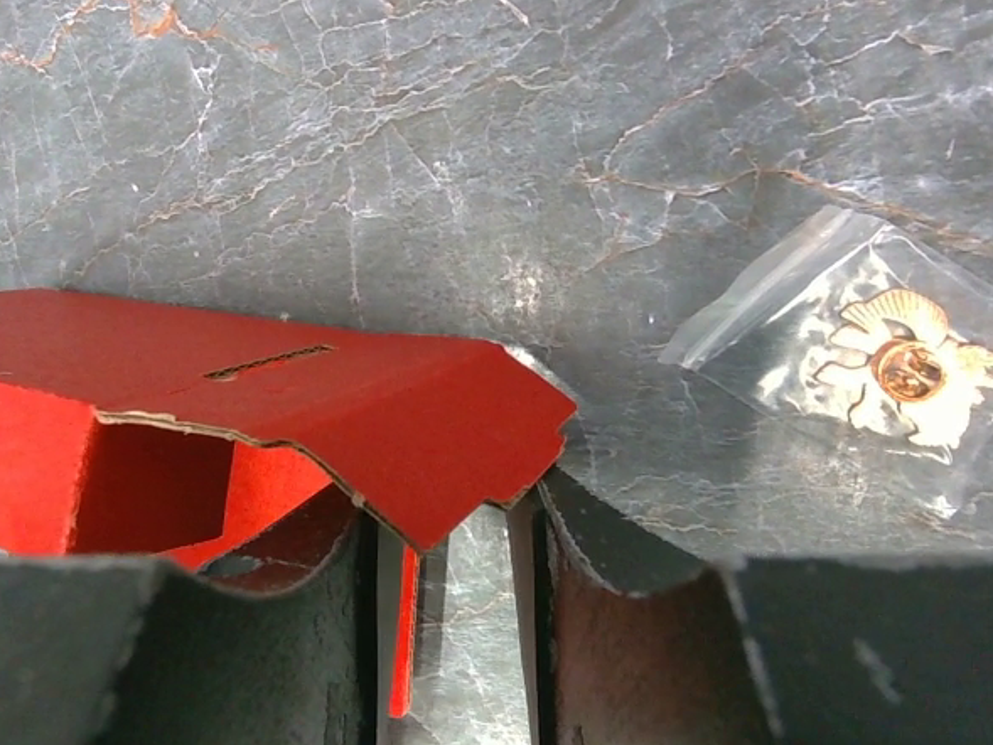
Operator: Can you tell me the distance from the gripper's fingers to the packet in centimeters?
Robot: roughly 8.3 cm
